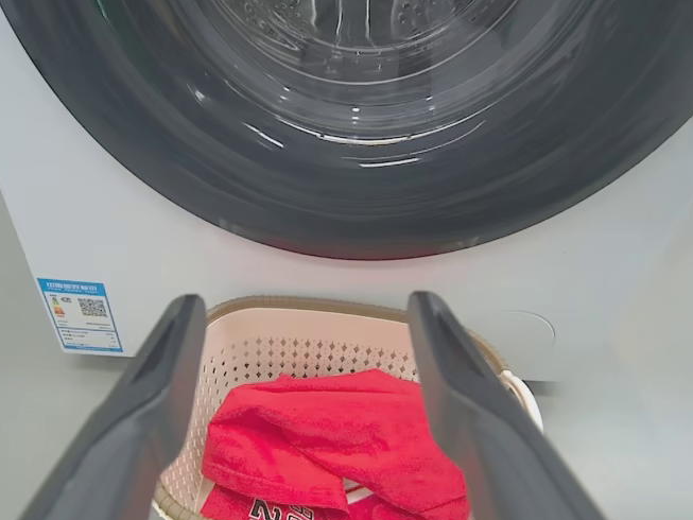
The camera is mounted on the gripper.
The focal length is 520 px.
the point at column 122, row 228 / the point at column 513, row 7 distance (cm) ... 32.4
estimated depth of the basket at pixel column 298, row 349 (cm) ... 46.1
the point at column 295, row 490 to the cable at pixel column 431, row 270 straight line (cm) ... No cable in this image.
